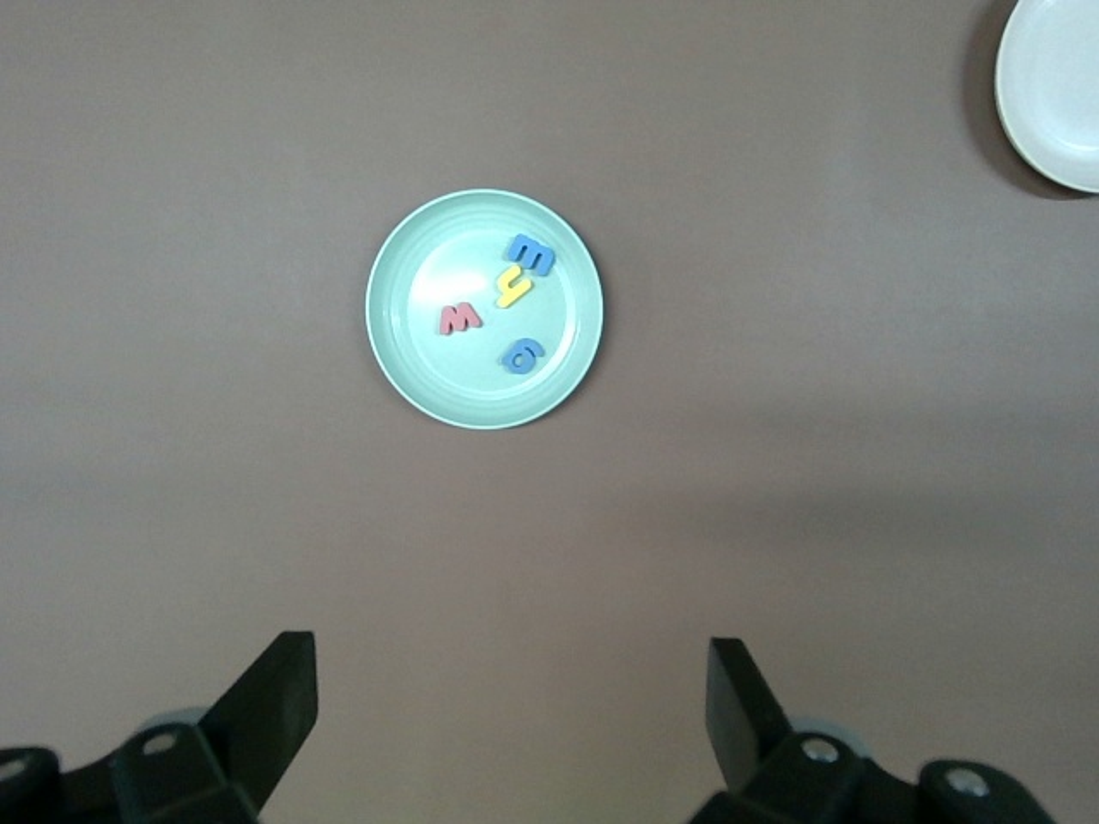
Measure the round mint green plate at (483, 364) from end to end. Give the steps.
True size ≈ 19.9 cm
Edges: (484, 191), (484, 428)
Apparent size = 428 - 191 = 237 px
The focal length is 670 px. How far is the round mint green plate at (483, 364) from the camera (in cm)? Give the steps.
Depth = focal length · true size / apparent size = 670 · 19.9 / 237 = 56.3 cm
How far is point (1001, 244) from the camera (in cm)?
57.0
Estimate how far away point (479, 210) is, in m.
0.563
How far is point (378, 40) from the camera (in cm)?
55.4
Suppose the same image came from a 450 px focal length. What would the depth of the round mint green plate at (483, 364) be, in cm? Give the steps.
Depth = focal length · true size / apparent size = 450 · 19.9 / 237 = 37.8 cm
